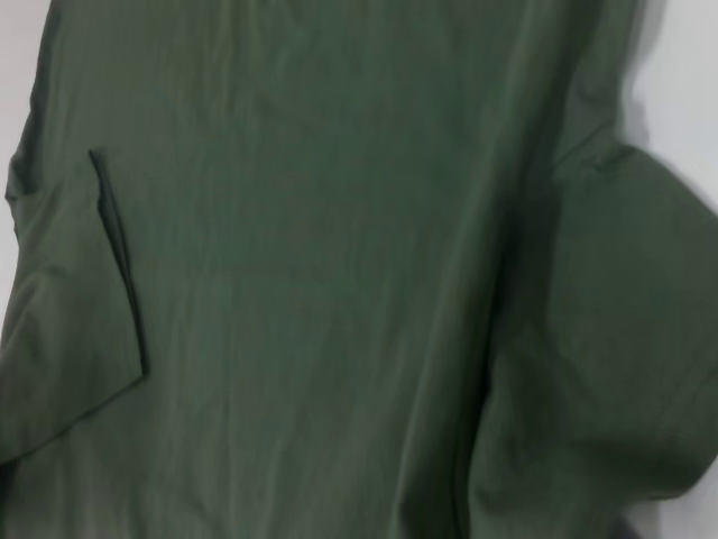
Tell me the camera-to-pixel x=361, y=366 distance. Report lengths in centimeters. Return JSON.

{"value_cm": 30.7}

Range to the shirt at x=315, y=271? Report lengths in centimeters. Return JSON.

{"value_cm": 33.6}

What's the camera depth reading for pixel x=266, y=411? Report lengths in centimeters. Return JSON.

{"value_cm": 34.1}

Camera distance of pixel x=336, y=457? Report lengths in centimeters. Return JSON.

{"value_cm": 30.7}

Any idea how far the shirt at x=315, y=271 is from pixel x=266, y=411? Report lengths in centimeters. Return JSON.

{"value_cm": 7.5}

